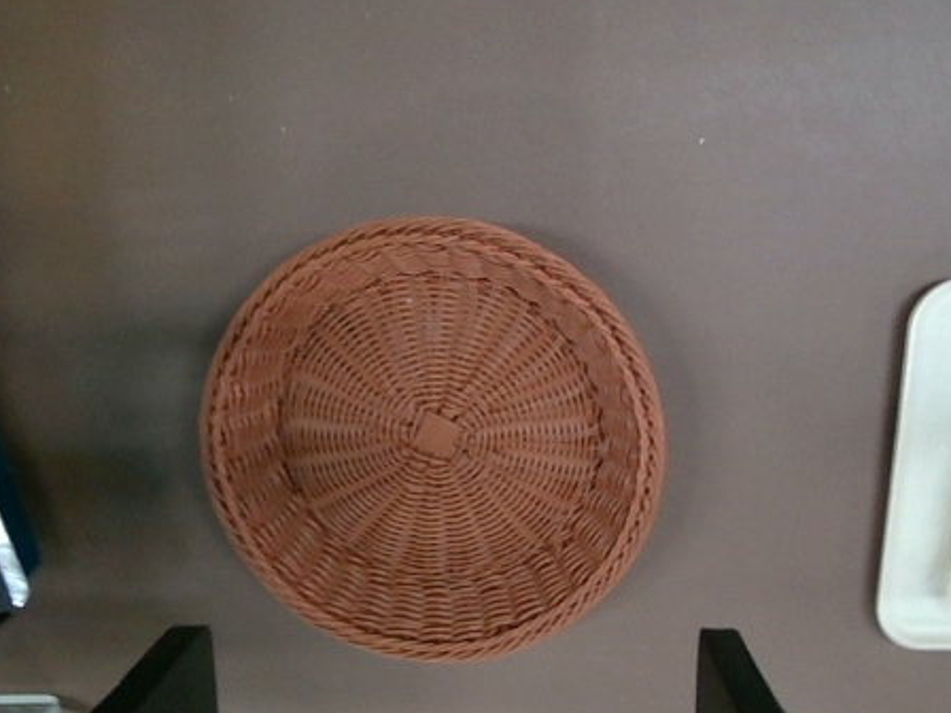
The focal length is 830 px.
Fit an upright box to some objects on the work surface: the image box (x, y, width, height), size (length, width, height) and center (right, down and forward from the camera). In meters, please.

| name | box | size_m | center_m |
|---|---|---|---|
| brown wicker basket | [202, 219, 462, 441] | [0.285, 0.283, 0.059] | [-0.026, 0.056, 0.545] |

